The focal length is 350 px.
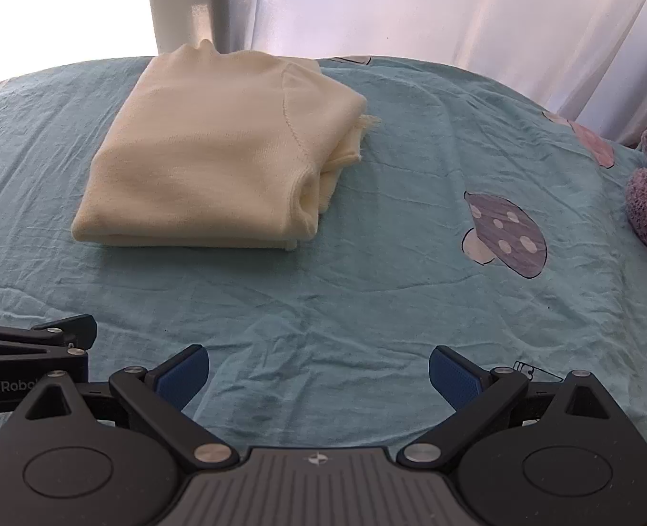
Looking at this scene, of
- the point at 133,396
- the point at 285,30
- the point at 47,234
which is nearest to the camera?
the point at 133,396

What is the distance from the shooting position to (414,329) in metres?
0.236

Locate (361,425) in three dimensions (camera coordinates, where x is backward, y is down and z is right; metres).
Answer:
(-0.200, 0.099, 0.023)

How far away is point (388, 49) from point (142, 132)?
1.337ft

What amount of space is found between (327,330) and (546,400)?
0.555ft

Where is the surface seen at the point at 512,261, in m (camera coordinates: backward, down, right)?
(-0.272, -0.001, 0.161)

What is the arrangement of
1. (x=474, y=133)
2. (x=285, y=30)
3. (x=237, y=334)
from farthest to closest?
(x=285, y=30)
(x=474, y=133)
(x=237, y=334)

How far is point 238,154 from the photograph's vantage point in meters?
0.245

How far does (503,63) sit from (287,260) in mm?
496

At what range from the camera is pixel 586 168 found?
32.3cm

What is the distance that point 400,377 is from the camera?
218 mm

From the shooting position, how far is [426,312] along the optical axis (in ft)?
0.800

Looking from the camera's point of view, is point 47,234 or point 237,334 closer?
point 237,334

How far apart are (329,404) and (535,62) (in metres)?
0.584

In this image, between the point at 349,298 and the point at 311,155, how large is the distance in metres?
0.104

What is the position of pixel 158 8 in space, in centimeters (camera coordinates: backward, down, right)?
(-37.0, -36.3, -23.2)

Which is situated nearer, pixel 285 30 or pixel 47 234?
pixel 47 234

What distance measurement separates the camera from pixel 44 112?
0.340 m

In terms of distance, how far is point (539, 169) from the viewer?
0.339m

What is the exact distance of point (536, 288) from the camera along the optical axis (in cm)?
26.0

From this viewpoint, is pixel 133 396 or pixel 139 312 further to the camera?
pixel 139 312

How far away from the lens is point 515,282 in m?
0.262

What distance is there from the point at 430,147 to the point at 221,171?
0.209 m
